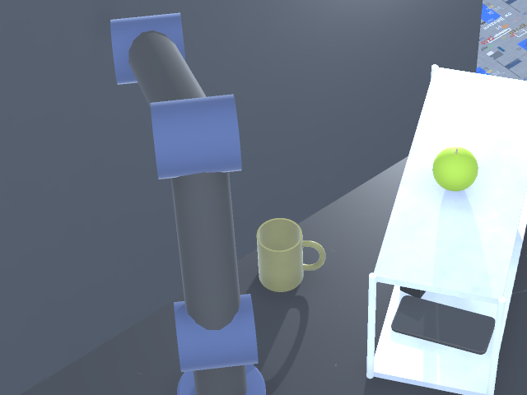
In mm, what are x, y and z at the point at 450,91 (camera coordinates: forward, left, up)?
(2359, -295, 168)

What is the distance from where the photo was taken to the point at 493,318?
2.32 meters

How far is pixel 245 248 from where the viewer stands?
3016 millimetres

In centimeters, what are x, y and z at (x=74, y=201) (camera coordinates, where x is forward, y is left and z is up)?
(259.1, 32.9, -0.6)

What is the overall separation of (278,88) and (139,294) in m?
0.48

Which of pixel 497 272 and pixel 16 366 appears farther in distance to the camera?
pixel 16 366

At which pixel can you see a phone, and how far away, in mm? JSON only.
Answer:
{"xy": [443, 324], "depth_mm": 2313}

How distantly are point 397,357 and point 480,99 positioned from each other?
426 millimetres

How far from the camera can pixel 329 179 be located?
306.7 centimetres

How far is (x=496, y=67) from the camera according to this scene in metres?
3.85

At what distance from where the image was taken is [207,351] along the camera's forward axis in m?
2.08

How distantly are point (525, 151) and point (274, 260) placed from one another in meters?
0.42

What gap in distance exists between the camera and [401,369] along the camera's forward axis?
89.21 inches

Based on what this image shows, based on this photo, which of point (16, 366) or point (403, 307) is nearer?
point (403, 307)

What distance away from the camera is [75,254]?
267.7 cm

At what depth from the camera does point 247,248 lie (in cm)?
301.8

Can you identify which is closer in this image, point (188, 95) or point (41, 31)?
point (188, 95)

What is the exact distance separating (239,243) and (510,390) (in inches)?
34.54
